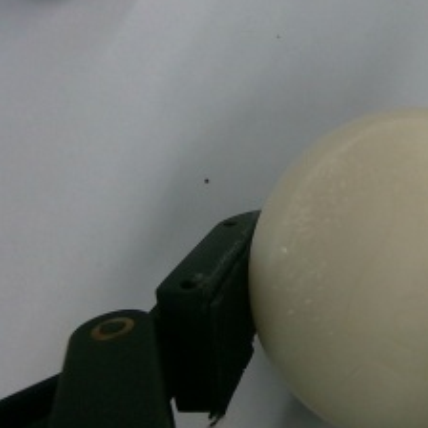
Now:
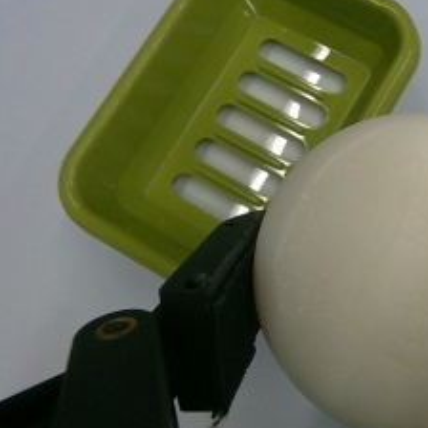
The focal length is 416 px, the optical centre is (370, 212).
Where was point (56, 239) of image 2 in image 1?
out of view
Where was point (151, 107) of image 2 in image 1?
out of view
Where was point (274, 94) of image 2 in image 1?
out of view
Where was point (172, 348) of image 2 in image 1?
on the gripper
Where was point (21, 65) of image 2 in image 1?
out of view
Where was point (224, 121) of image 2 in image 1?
out of view
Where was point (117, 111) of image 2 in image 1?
out of view
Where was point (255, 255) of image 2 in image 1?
on the gripper
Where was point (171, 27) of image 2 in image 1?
out of view
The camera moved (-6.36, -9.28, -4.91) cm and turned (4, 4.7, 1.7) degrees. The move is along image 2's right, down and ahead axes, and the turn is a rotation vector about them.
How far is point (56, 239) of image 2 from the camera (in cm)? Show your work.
In image 1: out of view, so can't triangulate
Depth ≈ 17.6 cm
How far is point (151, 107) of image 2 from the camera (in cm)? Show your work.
In image 1: out of view, so can't triangulate
Depth ≈ 16.4 cm
